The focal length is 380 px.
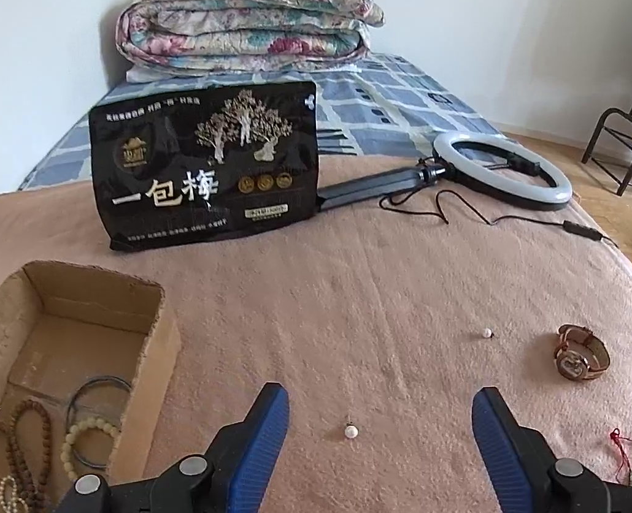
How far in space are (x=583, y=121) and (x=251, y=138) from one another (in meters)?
2.169

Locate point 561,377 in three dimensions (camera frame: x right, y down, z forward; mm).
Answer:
(219, 107, 276)

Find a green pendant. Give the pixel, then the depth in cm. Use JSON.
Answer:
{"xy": [624, 448], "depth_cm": 21.5}

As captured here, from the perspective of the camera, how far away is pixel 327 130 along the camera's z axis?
66.3 cm

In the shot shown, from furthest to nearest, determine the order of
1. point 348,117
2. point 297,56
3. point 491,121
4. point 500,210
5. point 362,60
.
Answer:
point 491,121 → point 362,60 → point 297,56 → point 348,117 → point 500,210

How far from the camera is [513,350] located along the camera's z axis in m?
0.300

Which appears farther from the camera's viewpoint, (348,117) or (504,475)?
(348,117)

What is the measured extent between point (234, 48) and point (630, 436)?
3.756ft

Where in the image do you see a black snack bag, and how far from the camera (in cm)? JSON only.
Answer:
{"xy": [207, 163], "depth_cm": 37.1}

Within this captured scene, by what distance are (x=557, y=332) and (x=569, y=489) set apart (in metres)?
0.326

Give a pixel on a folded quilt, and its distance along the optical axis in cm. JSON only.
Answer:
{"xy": [247, 19], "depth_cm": 88.9}

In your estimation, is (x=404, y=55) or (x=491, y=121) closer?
(x=404, y=55)

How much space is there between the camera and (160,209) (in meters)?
0.360

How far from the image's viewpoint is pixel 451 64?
1.495 metres

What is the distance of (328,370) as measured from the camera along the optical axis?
281 mm

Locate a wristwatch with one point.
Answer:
(581, 352)

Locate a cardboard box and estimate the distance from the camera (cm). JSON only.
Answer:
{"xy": [161, 332], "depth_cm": 23.8}

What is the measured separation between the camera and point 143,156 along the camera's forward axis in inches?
13.40

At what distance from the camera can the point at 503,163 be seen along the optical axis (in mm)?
603

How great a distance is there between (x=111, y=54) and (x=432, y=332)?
1125 millimetres

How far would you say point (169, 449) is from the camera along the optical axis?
8.81 inches

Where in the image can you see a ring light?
(502, 170)

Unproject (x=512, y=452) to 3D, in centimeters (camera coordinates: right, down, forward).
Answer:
(4.5, 4.5, 7.1)
